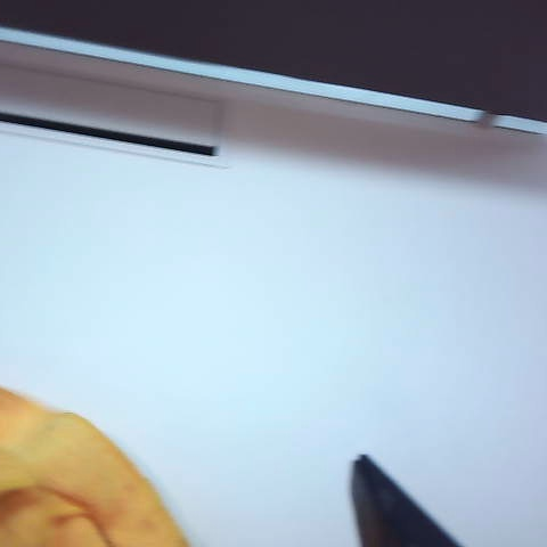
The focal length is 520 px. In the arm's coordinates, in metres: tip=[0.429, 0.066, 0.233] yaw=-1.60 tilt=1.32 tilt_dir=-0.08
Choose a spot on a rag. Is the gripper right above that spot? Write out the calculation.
Rag: pixel (31, 467)
Spot straight below the gripper: below the image
Error right in the image ≈ -0.049 m
Error up in the image ≈ 0.062 m
Image right, in the arm's axes = (cos(yaw), sin(yaw)) = (cos(-1.60), sin(-1.60)) = (-0.029, -1.000)
Image up, in the arm's axes = (-sin(yaw), cos(yaw)) = (1.000, -0.029)
Move = error right × image right + error up × image up = -0.049 × (-0.029, -1.000) + 0.062 × (1.000, -0.029) = (0.063, 0.047) m
Target = tip + move = (0.429, 0.066) + (0.063, 0.047) = (0.492, 0.113) m
Distance to move = √(0.063² + 0.047²) = 0.079 m
Lined up (within 0.02 m)? 0.079 ≥ 0.02, so no
